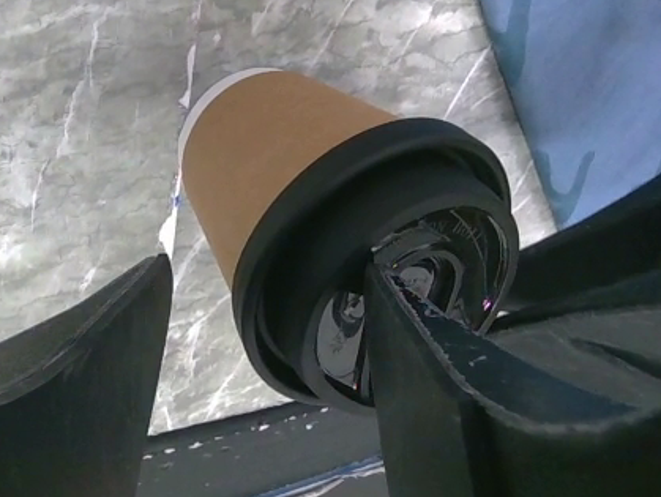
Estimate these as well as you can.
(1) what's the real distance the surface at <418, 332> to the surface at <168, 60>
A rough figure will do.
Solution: 0.14 meters
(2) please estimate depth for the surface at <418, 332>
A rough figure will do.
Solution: 0.10 meters
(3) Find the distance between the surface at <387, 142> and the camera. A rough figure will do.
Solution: 0.15 meters
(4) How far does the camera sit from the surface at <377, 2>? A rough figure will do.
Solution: 0.23 meters
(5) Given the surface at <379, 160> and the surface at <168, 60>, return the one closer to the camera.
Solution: The surface at <379, 160>
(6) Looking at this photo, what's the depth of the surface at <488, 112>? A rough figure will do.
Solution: 0.29 meters
